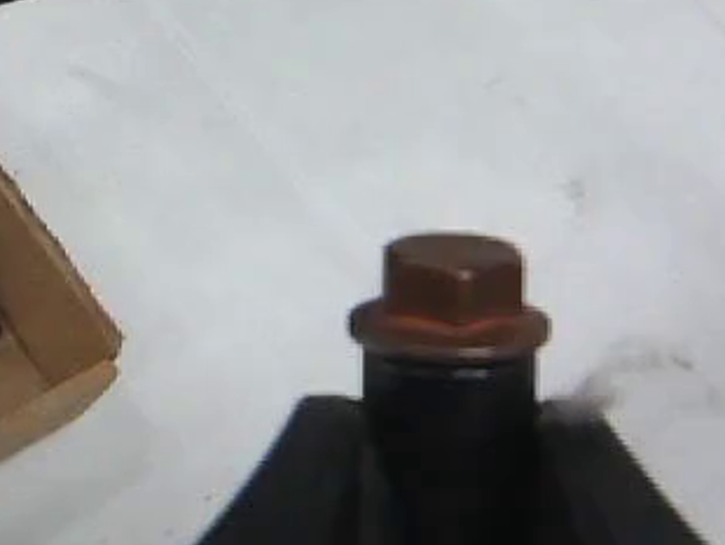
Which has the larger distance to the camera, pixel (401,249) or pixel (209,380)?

Of the two, pixel (401,249) and pixel (209,380), the farther is pixel (209,380).

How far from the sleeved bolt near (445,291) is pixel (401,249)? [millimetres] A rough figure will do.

From pixel (401,249) to the sleeved bolt near (445,291) it is 8 millimeters.

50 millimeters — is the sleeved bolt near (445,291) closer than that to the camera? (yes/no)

no

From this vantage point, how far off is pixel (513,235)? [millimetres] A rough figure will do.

The z-distance from the camera to pixel (513,235) is 544 millimeters.

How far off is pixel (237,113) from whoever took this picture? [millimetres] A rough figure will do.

From the viewpoint of this photo, pixel (237,113) is 512 millimeters away.

